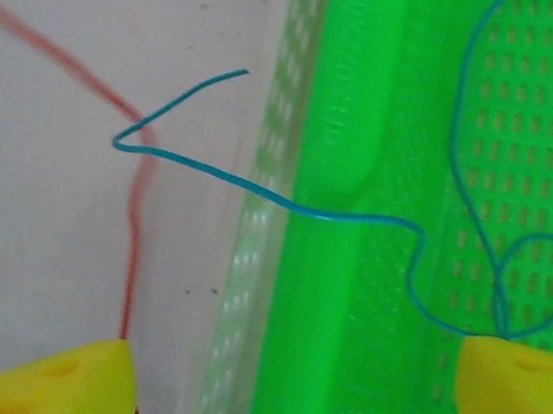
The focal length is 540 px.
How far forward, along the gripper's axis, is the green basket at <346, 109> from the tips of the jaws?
5.0 cm

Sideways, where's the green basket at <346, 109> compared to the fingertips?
Right 1.3 cm

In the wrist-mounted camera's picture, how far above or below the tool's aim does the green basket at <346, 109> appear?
Up 2.9 cm

